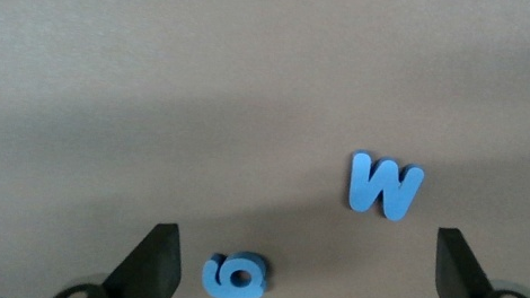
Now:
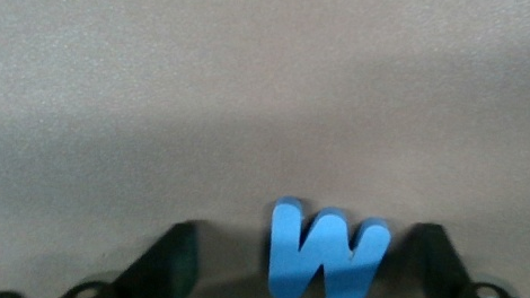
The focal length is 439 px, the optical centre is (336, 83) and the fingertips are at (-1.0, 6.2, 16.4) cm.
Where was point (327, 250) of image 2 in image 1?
[386, 181]
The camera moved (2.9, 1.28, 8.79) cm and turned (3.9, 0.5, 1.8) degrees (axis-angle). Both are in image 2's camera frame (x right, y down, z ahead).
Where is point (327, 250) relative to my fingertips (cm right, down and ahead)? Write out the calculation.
In image 1: (386, 181)
Lens distortion: small
Corrected for the turn = (386, 181) rotated by (-3.9, -0.5, -1.8) degrees = (387, 211)
Shift in x = 387 − 327 = 60 px
Pixels from centre = 387 − 336 = 51 px
Depth = (focal length × move right − pixels from centre × move ahead) / shift = (439 × 2.9 − 51 × 8.79) / 60 = (1273.1 − 448.29) / 60 = 824.81 / 60 = 13.7 cm
Right of the camera = (x − centre x) × depth / focal length = (327 − 336) × 13.7 / 439 = -0.3 cm
Down from the camera = (y − centre y) × depth / focal length = (250 − 83) × 13.7 / 439 = 5.2 cm
From the fingertips = (right, down, depth) − fingertips = (-0.3, 5.2, 13.7) − (-1.0, 6.2, 16.4) = (0.7, -1.0, -2.7) cm
Between the fingers? maybe
